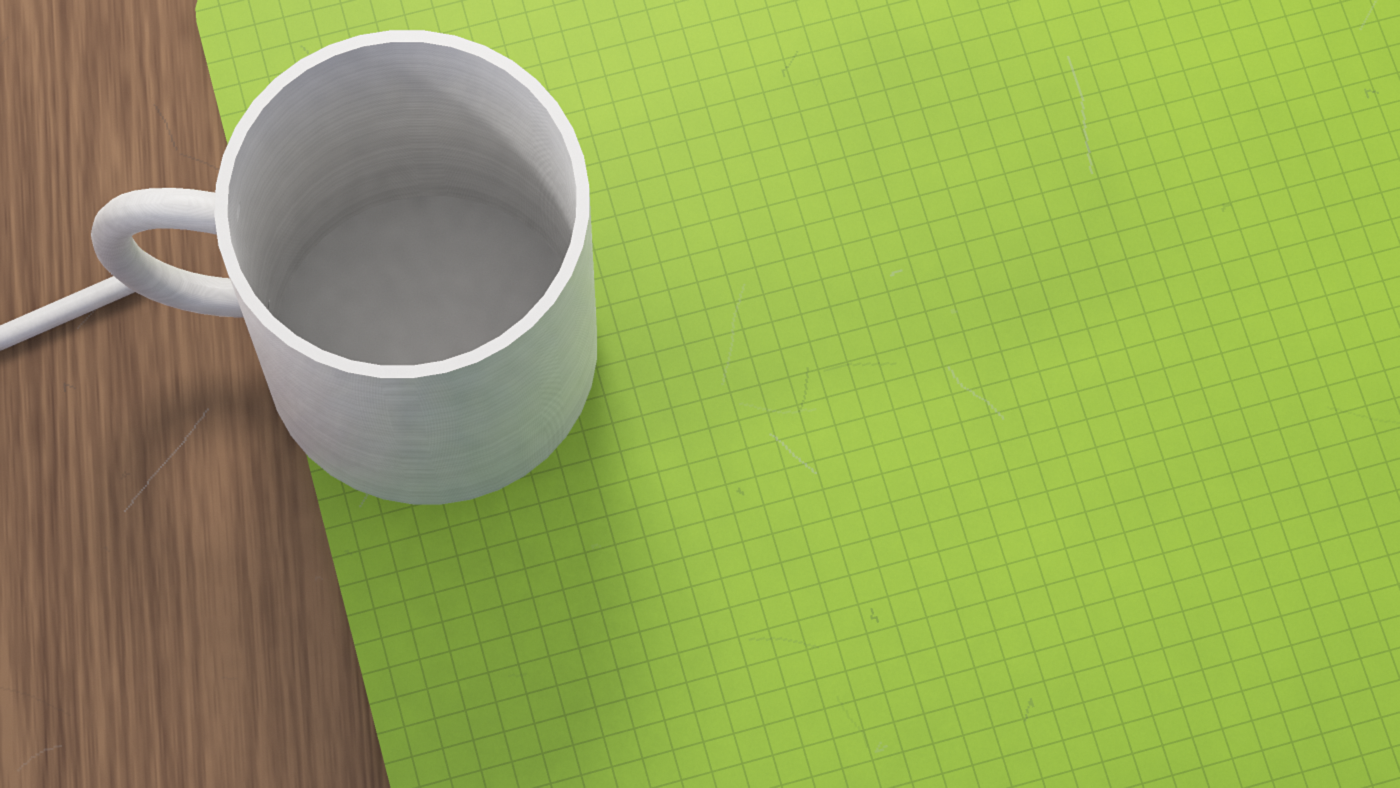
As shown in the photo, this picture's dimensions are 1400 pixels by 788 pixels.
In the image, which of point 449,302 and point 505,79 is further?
point 449,302

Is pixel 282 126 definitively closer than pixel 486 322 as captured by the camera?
Yes

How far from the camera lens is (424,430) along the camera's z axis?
0.792 metres

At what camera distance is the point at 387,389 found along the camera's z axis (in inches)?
30.03

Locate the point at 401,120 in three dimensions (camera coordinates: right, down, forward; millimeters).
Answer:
(-76, -69, 826)

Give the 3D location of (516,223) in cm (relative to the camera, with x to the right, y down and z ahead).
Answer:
(-4.9, -4.6, 87.3)

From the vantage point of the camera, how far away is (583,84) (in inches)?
35.06

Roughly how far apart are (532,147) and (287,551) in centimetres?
12.7

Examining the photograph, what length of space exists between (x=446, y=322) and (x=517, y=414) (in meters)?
0.066

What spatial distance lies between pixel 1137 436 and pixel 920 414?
0.057m

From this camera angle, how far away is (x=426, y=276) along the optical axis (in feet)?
2.848

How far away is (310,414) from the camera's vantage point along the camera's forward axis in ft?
2.645

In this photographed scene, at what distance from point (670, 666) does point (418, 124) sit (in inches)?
6.02

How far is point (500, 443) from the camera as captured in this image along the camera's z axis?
820 mm

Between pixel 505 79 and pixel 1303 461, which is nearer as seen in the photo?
pixel 505 79

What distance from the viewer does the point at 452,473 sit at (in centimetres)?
82.9

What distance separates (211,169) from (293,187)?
0.209ft

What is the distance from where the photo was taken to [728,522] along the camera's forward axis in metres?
0.852

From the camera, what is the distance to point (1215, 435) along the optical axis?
861 millimetres

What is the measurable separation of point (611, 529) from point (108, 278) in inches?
5.93

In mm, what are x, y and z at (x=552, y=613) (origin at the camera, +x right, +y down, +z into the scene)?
(-38, 57, 843)
